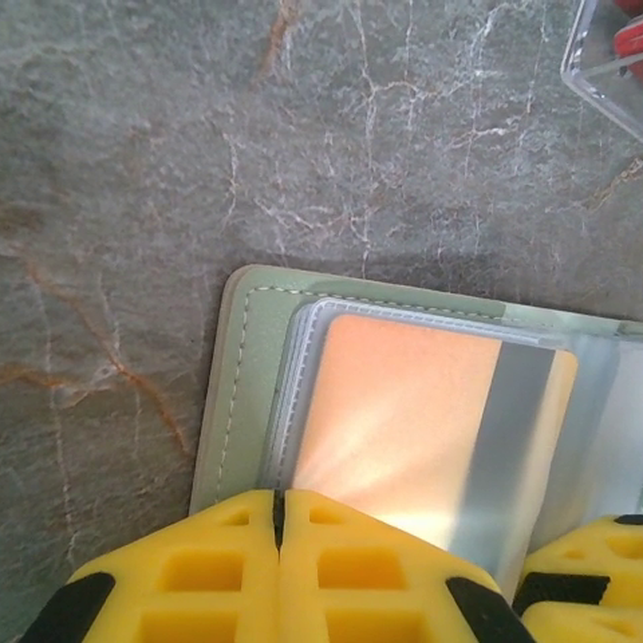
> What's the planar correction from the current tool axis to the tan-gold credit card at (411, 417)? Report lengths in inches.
Approximately 1.0 inches right and 0.5 inches up.
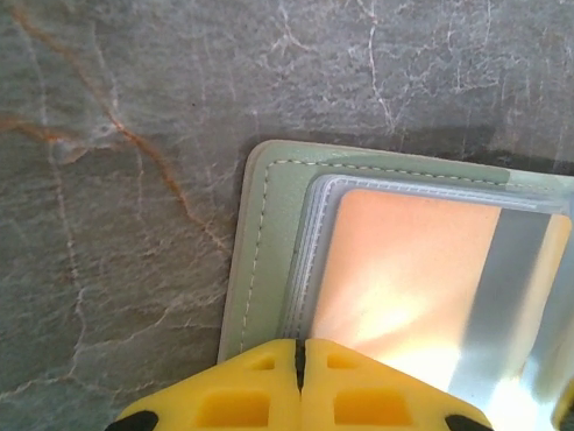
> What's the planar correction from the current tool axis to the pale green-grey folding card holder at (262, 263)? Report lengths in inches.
Approximately 0.3 inches left and 0.9 inches up.
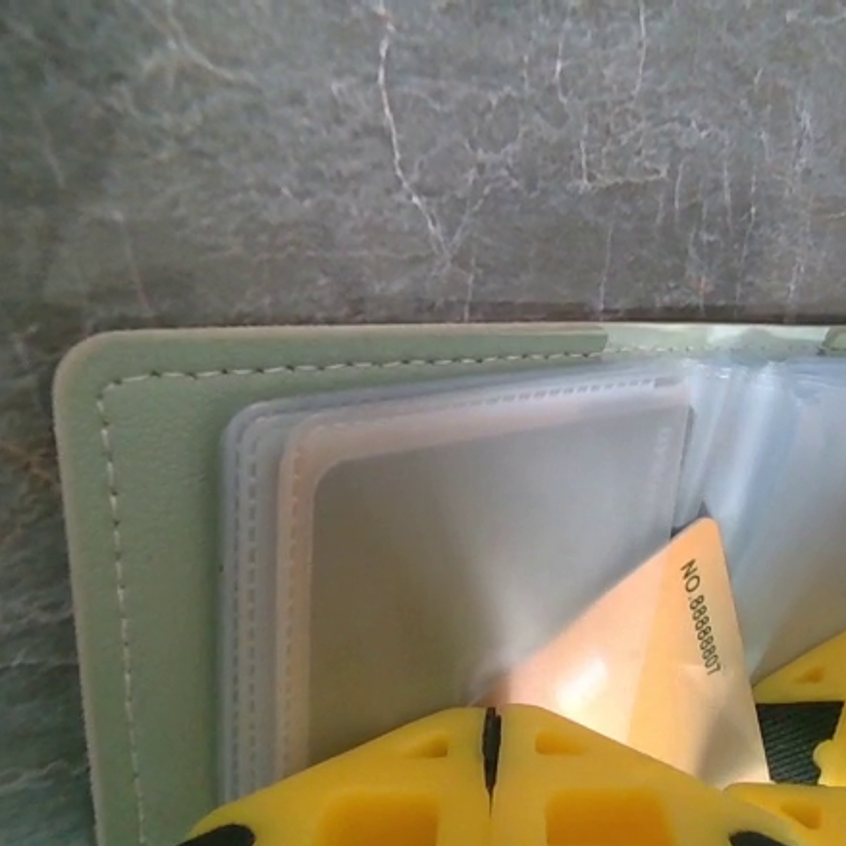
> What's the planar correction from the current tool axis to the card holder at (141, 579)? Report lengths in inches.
Approximately 1.3 inches left and 1.3 inches up.
